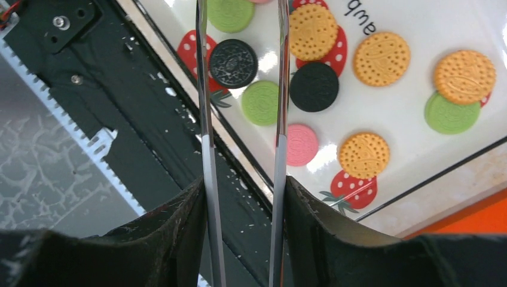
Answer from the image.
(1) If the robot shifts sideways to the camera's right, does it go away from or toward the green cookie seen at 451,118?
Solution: toward
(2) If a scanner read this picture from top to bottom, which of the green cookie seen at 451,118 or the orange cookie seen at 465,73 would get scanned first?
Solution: the orange cookie
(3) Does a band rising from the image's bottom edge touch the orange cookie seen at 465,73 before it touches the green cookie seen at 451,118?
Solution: no
